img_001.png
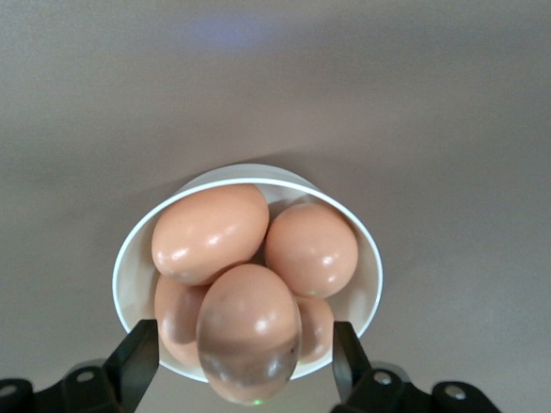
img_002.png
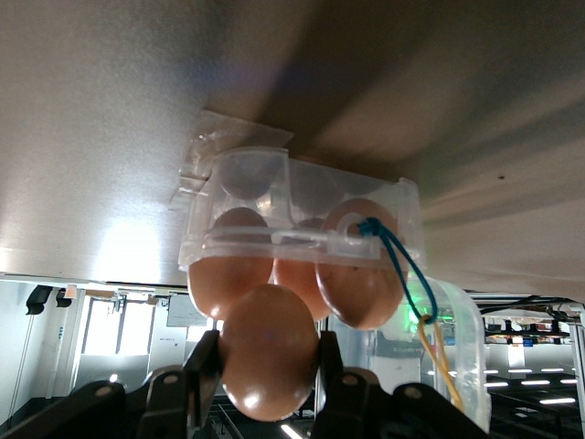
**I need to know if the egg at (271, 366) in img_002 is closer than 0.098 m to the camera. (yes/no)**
No.

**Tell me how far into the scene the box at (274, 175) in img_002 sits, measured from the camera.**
0.126 m.

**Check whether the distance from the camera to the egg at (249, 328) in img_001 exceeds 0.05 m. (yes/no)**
Yes.

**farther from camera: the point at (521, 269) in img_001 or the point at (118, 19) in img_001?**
The point at (521, 269) in img_001.

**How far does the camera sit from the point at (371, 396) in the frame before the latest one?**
0.102 m.

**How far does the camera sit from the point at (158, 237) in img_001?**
0.149 m.

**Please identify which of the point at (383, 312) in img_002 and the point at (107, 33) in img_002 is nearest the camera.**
The point at (107, 33) in img_002.

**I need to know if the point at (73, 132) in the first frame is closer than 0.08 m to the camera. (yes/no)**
No.

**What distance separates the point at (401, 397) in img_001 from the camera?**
0.103 m.

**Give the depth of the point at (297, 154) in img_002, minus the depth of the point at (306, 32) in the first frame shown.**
-0.022 m.

